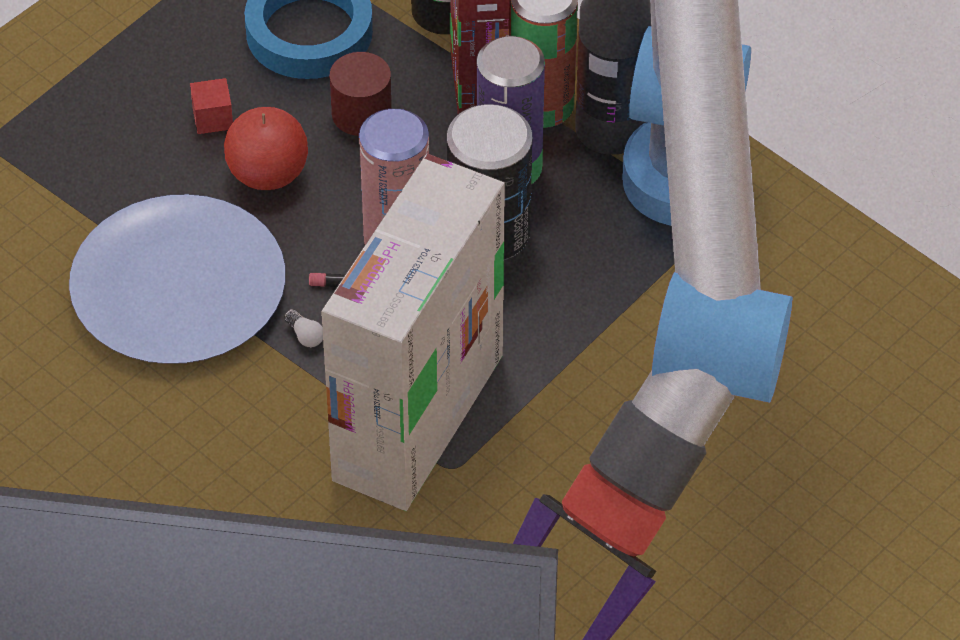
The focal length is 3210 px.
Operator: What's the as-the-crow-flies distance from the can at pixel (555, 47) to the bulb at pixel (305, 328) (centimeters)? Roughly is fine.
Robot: 31cm
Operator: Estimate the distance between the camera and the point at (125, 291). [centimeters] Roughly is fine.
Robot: 253cm
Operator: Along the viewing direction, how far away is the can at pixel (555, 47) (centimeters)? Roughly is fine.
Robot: 256cm
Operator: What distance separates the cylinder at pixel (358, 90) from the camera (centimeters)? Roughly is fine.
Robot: 260cm
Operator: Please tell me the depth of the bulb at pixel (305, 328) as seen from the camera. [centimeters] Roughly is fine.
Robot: 249cm
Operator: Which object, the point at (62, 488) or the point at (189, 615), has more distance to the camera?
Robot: the point at (62, 488)
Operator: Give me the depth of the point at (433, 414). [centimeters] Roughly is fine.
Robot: 238cm
